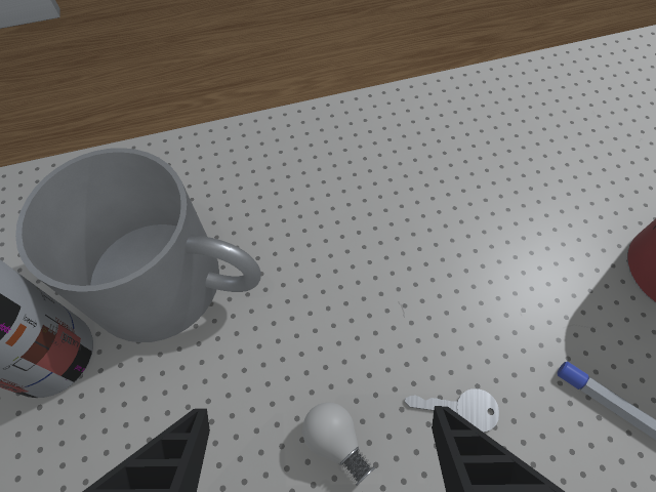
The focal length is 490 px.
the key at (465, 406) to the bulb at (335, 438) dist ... 8.3 cm.
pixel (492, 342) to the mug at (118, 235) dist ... 25.8 cm.
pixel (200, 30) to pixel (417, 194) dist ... 124.5 cm.
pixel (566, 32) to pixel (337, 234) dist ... 135.3 cm.
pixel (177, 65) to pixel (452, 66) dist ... 73.9 cm.
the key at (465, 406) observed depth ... 28.6 cm.
